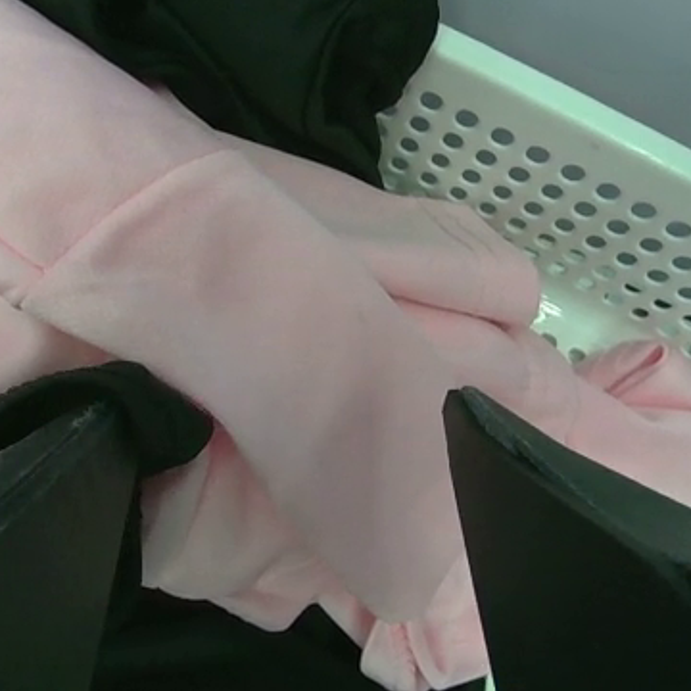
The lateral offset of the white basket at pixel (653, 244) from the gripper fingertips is 11 cm to the right.
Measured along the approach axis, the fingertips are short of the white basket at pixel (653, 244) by 8 cm.
